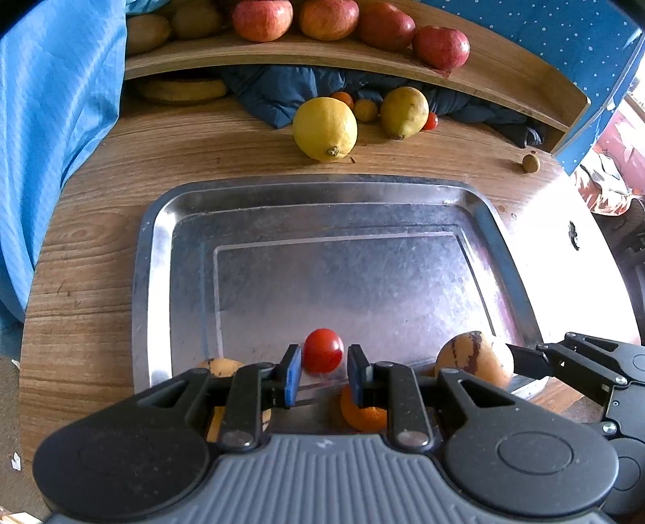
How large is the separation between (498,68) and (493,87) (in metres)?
0.100

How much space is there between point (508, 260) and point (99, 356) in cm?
33.1

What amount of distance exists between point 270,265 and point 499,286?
0.192m

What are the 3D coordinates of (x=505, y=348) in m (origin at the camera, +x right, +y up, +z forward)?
(0.107, -0.043, 0.150)

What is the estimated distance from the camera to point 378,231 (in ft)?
0.752

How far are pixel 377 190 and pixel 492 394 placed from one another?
194 mm

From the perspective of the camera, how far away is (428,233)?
9.38 inches

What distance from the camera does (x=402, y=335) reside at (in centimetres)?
19.4

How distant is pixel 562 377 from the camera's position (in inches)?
5.17

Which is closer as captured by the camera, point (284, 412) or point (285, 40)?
point (284, 412)

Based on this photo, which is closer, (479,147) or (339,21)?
(339,21)

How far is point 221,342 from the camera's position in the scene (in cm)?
17.2

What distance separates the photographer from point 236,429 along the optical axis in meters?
0.062

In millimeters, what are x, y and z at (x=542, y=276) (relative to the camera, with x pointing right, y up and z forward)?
(222, 0, 246)

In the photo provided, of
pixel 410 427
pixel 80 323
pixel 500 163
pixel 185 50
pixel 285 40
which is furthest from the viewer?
pixel 500 163

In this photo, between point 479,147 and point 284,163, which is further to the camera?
point 479,147

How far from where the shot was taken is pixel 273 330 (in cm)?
18.2

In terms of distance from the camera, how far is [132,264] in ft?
0.597

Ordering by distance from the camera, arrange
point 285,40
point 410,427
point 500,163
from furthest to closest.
point 500,163
point 285,40
point 410,427

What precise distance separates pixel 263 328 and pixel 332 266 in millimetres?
65

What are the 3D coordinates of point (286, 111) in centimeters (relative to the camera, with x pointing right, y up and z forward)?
(-3.9, 16.7, 26.7)

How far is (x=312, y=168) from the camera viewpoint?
0.251 m

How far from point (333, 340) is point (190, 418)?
0.360 feet
